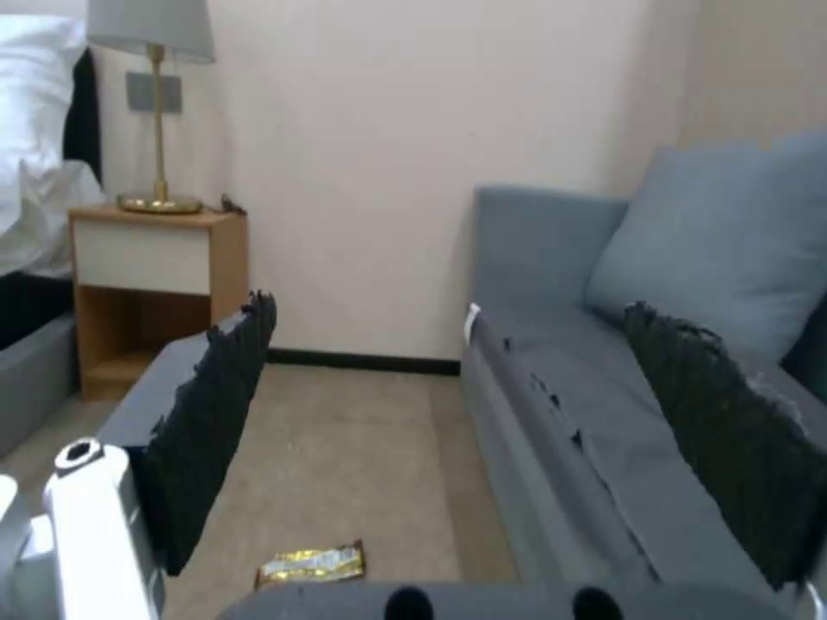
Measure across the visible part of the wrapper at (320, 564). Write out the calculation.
True span ≈ 21.4 cm
Edges: (256, 575), (365, 558)
Span in pixels = √((365 - 256)² + (575 - 558)²) = 110 px
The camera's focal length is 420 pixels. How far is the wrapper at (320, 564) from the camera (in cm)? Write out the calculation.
Distance from the camera = focal length · true span / span in pixels = 420 · 21.4 / 110 = 81.7 cm
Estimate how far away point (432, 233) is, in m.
1.594
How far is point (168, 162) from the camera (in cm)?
148.8
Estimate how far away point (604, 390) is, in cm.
80.6
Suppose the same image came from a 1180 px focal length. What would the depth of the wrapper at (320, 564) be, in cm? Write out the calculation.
Distance from the camera = focal length · true span / span in pixels = 1180 · 21.4 / 110 = 229.6 cm
